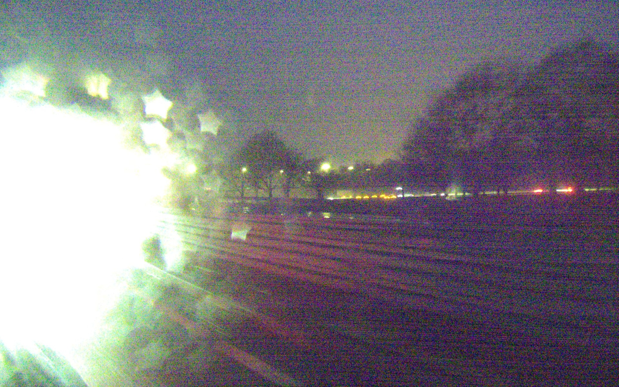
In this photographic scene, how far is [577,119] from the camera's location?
71.5 ft

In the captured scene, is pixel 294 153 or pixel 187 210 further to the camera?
pixel 294 153

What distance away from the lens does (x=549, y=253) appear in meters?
2.12

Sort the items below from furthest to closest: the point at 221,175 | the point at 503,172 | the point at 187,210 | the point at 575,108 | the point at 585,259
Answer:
the point at 221,175 > the point at 503,172 > the point at 575,108 > the point at 187,210 > the point at 585,259

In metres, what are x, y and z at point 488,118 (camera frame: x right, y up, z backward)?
(13.49, 5.27, -23.59)

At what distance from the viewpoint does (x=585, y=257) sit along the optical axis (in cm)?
200

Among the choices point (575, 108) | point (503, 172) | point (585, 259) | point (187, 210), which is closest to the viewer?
point (585, 259)

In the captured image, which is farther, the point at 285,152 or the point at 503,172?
the point at 285,152

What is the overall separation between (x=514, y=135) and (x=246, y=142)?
4182cm

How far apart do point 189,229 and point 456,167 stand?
28.9 m

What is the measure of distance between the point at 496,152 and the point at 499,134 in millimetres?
1365

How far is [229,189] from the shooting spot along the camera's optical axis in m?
64.0

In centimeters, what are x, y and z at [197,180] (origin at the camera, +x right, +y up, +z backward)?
(-2563, 280, -7689)

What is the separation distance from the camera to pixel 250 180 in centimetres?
5732

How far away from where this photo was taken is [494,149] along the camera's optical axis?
2570cm

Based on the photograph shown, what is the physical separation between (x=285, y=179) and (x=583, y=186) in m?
40.1

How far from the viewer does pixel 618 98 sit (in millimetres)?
17586

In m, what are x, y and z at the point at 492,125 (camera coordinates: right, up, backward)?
(13.09, 4.51, -22.43)

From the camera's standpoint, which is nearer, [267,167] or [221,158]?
[267,167]

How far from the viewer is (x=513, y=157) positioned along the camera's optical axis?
24992 mm

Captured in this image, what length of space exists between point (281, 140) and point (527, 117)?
42.1 metres

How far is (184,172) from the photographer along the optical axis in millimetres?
77617

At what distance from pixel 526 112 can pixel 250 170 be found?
1619 inches
